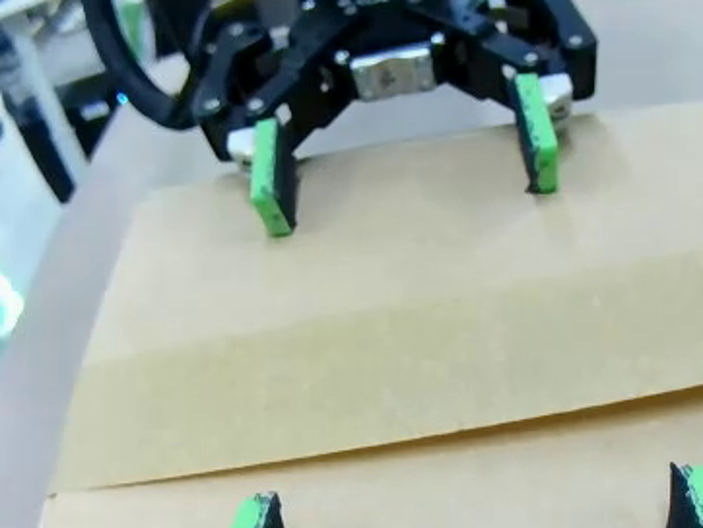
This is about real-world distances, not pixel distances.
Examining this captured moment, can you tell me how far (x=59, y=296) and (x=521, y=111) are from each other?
1.074 feet

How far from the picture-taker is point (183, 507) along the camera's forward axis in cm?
16.9

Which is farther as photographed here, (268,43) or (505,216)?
(268,43)

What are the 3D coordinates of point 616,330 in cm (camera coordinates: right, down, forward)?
(7.1, 1.7, 18.1)

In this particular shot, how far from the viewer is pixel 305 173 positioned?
0.270 m

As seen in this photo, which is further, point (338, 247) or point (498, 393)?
point (338, 247)

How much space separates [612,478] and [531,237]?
0.291 ft

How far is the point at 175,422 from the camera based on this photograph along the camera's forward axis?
191mm

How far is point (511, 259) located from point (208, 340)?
0.312 feet

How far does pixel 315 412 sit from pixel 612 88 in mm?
397

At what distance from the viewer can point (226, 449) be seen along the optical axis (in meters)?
0.181

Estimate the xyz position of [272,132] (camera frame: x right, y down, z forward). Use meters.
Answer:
(-0.028, -0.046, 0.246)

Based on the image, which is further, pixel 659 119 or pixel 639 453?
pixel 659 119

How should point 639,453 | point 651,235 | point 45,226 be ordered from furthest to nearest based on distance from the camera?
point 45,226 > point 651,235 > point 639,453

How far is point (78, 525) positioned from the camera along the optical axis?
0.170 m

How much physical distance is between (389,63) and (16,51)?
163.3 cm

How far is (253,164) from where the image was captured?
0.784 ft

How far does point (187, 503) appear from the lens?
170mm

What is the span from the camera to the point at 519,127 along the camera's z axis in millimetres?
233

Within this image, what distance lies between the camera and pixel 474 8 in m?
0.256

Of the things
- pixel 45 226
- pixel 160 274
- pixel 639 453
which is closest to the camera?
pixel 639 453

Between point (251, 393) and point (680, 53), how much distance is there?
0.476 meters

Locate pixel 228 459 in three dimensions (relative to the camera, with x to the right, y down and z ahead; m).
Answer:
(-0.033, 0.050, 0.177)
